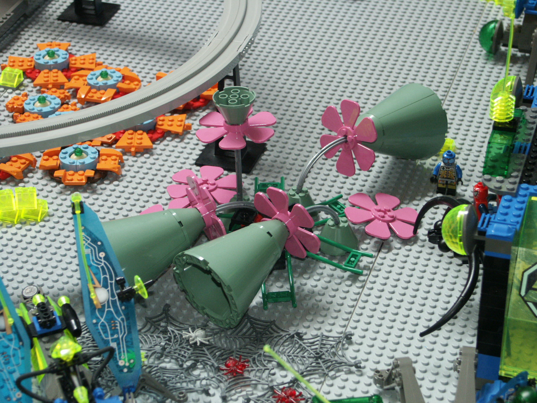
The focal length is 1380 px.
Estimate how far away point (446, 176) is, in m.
1.10
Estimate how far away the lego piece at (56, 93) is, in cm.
124.6
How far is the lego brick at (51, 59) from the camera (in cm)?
129.7
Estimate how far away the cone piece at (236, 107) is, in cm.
103.4
